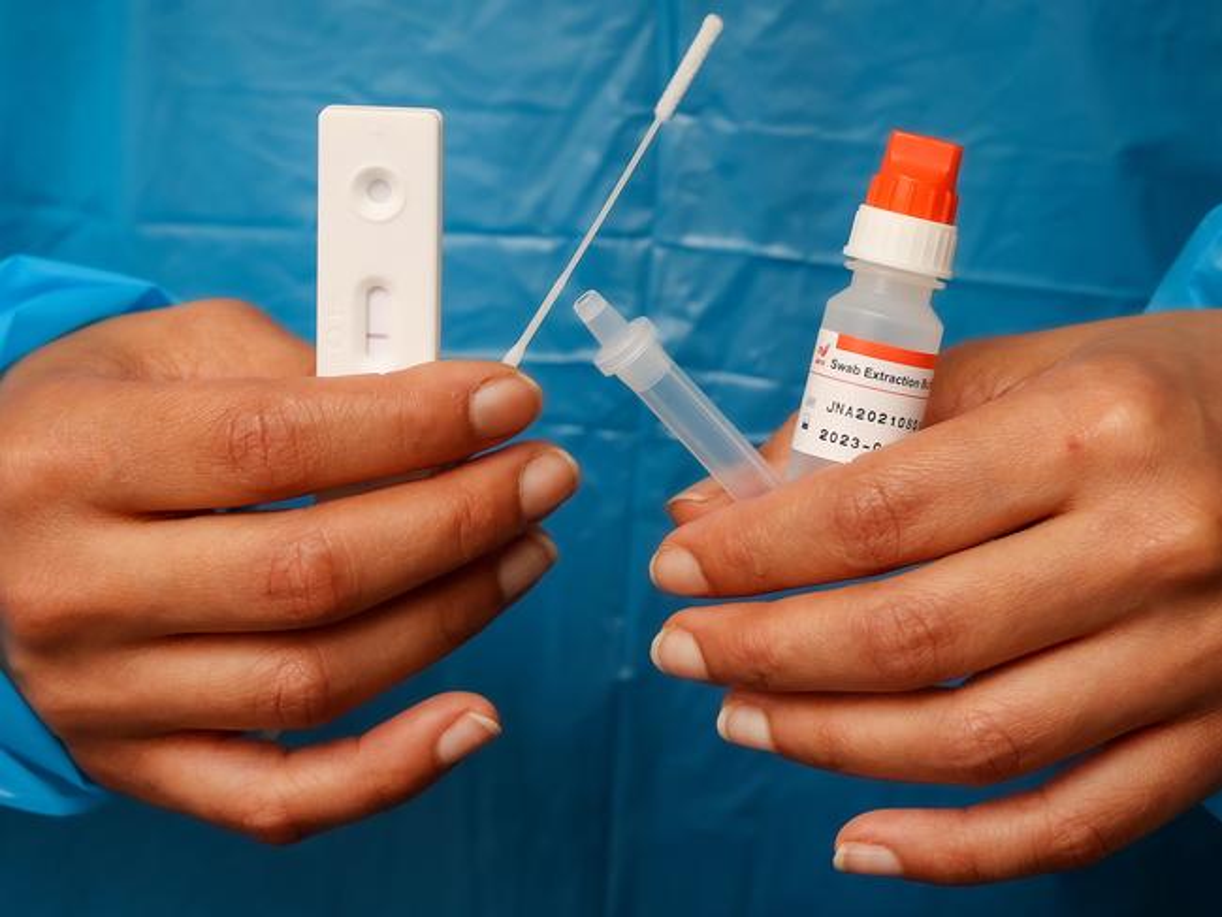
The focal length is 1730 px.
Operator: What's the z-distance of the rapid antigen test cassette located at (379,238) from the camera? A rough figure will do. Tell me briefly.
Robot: Somewhere near 11 in.
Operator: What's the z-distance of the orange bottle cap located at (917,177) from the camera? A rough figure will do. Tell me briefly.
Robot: Somewhere near 11 in.
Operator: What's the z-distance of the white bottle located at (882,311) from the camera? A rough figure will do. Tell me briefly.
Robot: Somewhere near 11 in.
